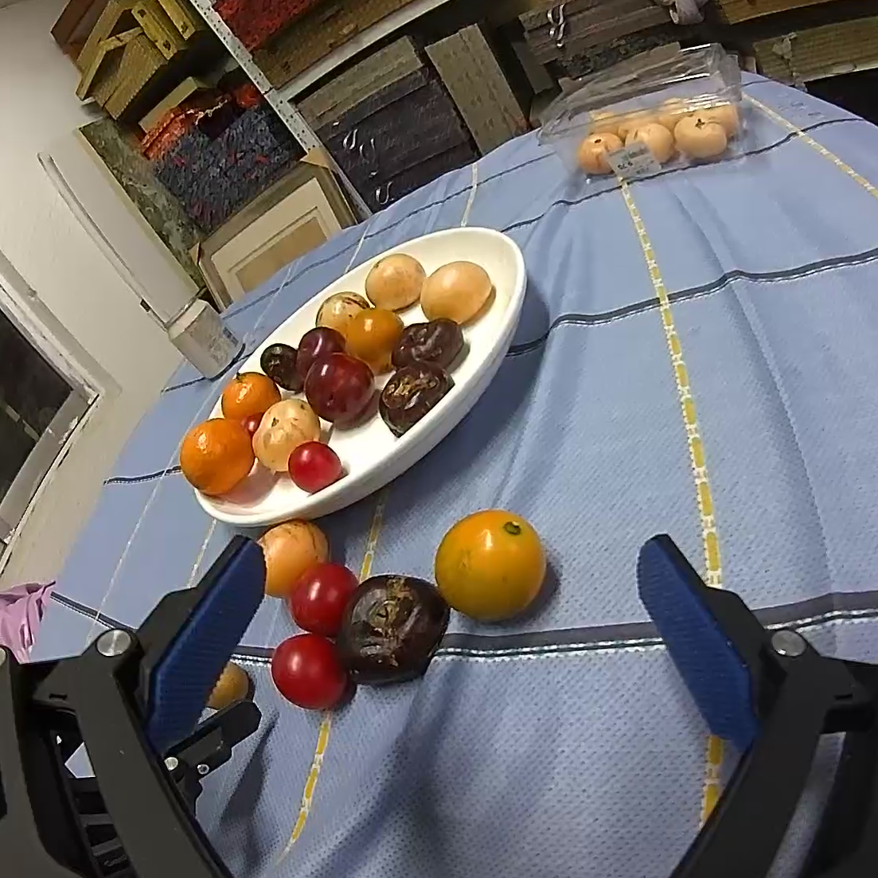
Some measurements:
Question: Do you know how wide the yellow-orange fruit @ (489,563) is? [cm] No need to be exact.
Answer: Best guess: 4 cm.

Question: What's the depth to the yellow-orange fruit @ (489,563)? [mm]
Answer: Maybe 148 mm.

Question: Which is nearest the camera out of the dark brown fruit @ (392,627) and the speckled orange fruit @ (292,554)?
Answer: The dark brown fruit sits closer.

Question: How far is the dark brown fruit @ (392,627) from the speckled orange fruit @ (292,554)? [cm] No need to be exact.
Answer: Estimated: 7 cm.

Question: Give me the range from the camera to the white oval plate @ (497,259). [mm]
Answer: The white oval plate @ (497,259) sits about 302 mm away.

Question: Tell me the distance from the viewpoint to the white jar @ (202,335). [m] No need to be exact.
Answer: I'd say 0.51 m.

